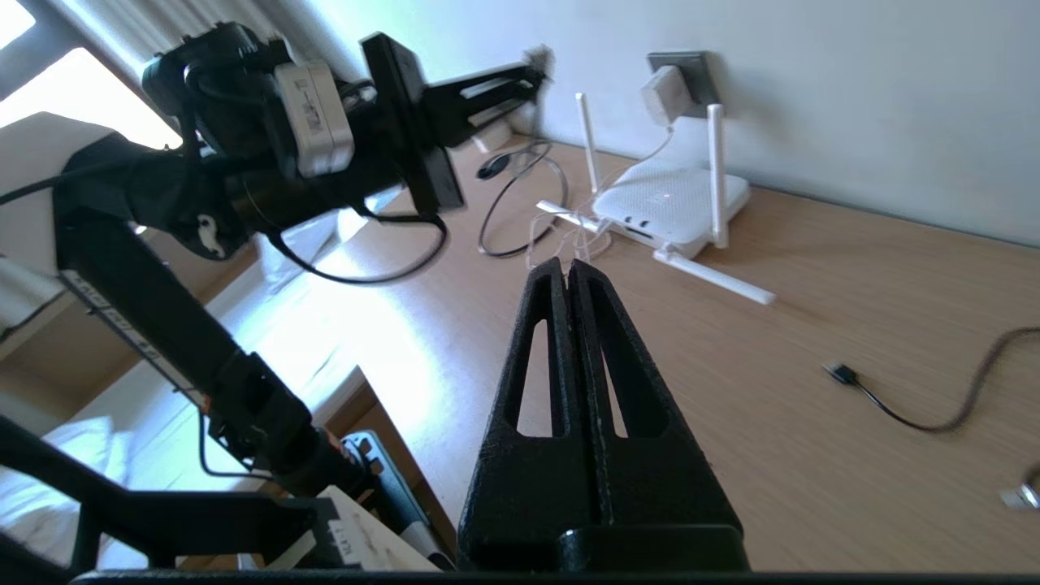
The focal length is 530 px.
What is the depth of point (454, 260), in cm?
95.6
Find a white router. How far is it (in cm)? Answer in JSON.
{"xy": [669, 204], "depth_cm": 68.3}
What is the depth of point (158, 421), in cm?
189.9
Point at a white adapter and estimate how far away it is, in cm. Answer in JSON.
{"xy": [666, 94], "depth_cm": 62.8}
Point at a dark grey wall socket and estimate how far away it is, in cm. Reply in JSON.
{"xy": [687, 59], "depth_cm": 60.3}
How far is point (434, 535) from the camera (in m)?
0.600
